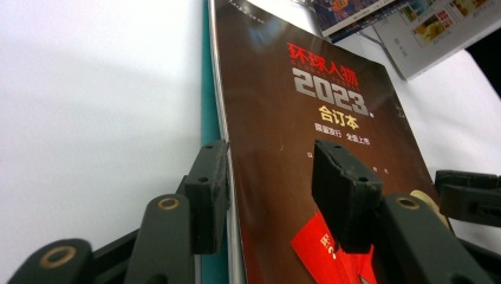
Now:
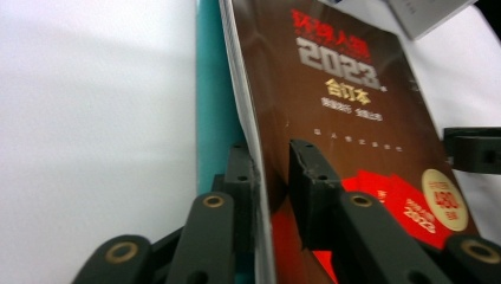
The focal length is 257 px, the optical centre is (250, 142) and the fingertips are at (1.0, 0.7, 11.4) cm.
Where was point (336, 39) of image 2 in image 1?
[327, 69]
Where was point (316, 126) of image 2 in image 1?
[308, 149]
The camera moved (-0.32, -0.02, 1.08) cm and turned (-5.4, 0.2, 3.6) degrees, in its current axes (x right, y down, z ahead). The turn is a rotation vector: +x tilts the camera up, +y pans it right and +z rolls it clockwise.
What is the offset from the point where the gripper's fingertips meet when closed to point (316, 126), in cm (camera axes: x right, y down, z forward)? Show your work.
Same point in image 1: (308, 149)
Lens distortion: small, but the parallax is too slight for a reliable depth
Depth by eye ≈ 14.1 cm
Right of the camera = (x - centre x) × depth / focal length = (316 - 250) × 14.1 / 257 = 3.6 cm
Down from the camera = (y - centre y) × depth / focal length = (126 - 142) × 14.1 / 257 = -0.9 cm
From the fingertips = (right, down, depth) - fingertips = (3.6, -0.9, 14.1) - (1.0, 0.7, 11.4) = (2.6, -1.6, 2.7) cm
Between the fingers? no
